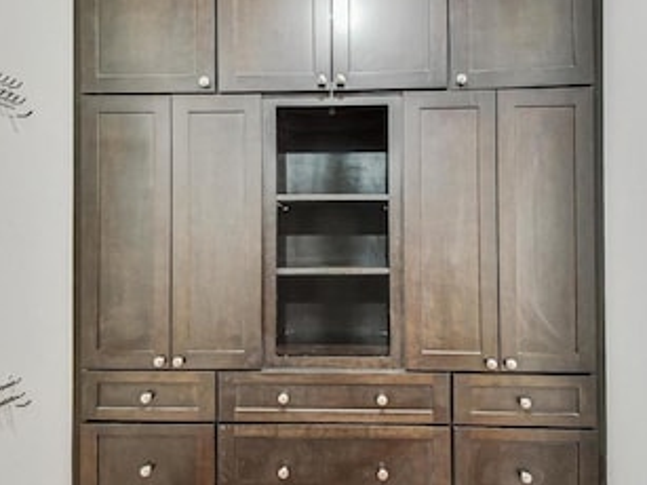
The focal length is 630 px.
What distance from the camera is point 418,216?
2290 millimetres

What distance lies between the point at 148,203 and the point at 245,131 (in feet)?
1.46

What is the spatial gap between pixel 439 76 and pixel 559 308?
36.8 inches

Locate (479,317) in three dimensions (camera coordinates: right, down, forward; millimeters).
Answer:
(561, 274, 2237)

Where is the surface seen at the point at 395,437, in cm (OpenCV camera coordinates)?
(26, 72, 224)

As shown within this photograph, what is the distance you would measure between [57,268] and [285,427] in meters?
0.99

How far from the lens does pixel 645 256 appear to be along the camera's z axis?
1.91 metres

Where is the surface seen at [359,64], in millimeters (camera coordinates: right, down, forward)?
(132, -638, 2354)

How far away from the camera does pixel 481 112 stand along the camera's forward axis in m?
2.30

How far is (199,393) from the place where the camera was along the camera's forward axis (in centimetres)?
229

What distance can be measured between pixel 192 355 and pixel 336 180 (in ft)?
3.08

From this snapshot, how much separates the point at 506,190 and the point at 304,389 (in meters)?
1.02

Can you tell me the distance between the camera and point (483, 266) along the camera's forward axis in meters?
2.25

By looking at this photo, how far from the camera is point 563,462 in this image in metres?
2.18

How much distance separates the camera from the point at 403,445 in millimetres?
2236

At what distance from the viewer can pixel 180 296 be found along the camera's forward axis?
232cm

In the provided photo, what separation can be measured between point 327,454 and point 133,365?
788mm

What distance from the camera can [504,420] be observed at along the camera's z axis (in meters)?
2.21
